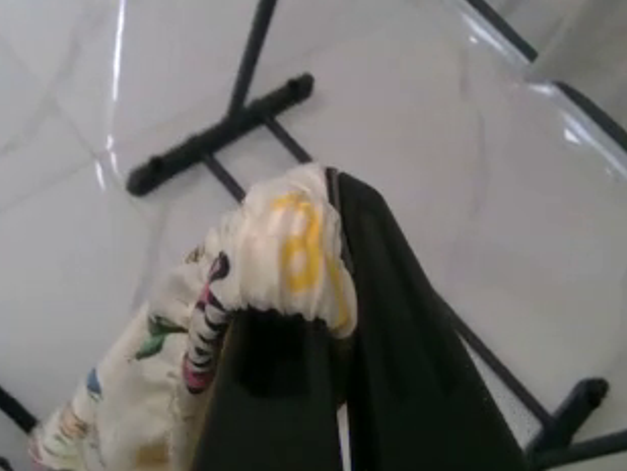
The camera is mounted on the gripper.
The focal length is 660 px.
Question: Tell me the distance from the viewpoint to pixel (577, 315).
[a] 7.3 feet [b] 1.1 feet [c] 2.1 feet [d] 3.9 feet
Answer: d

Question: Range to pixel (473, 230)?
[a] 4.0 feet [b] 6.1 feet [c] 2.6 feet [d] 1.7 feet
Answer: a

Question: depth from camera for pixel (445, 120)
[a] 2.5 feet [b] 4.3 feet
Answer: b

